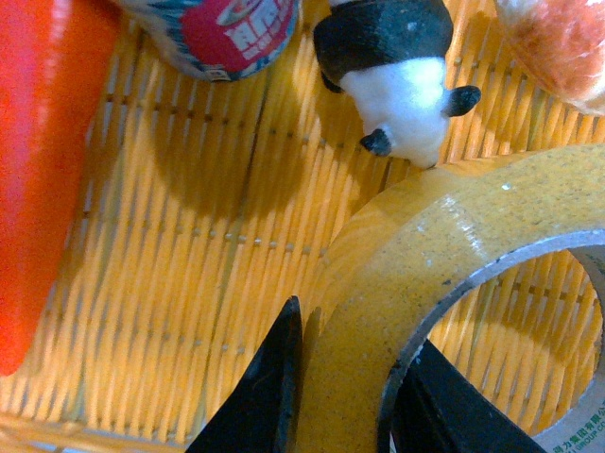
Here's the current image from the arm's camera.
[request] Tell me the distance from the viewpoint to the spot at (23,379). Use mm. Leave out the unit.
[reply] 134
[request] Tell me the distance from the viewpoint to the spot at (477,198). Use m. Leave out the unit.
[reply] 0.066
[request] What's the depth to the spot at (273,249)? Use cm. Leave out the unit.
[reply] 13.6
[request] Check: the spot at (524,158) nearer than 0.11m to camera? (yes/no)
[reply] yes
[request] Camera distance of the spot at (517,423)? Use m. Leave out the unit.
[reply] 0.136
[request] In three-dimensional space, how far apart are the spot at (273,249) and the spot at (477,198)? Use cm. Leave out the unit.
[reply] 8.2
